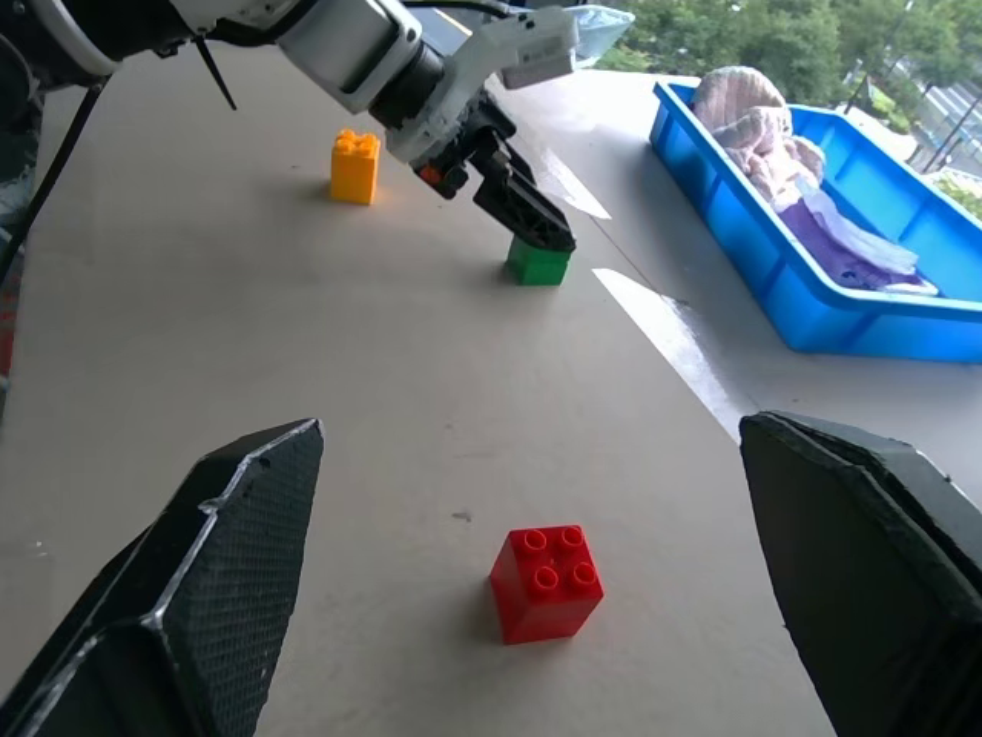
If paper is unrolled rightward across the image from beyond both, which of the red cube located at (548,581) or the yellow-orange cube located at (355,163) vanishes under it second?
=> the red cube
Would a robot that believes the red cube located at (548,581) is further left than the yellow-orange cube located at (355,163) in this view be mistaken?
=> yes
